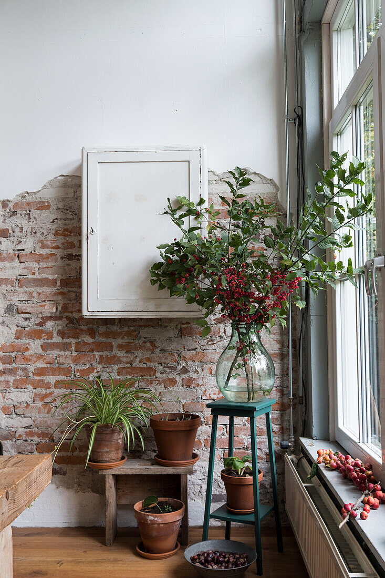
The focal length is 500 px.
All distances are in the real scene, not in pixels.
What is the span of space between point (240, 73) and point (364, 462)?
241 cm

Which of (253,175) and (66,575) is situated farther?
(253,175)

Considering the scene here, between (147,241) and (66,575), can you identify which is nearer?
(66,575)

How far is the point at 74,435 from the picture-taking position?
3.11m

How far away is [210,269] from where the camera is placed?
2.56 m

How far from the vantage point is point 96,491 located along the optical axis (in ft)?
10.1

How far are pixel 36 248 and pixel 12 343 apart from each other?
0.62 metres

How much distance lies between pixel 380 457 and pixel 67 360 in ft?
6.40

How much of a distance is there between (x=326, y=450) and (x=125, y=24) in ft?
9.40

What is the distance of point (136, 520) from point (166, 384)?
81 centimetres

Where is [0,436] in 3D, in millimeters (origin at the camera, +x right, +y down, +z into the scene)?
(-1207, 928, 3127)

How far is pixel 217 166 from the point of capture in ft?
10.4

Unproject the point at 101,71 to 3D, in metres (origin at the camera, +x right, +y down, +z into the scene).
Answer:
(-0.59, -1.41, 3.23)

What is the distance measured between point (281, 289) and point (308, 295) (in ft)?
1.11

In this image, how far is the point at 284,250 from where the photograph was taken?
2479mm

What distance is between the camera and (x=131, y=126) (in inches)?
126

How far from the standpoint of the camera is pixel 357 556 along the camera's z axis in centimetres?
161

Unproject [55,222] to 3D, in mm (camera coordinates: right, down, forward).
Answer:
(-876, -429, 3193)

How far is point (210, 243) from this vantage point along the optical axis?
2.62 metres

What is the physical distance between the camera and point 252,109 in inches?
125

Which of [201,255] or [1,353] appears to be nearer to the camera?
[201,255]
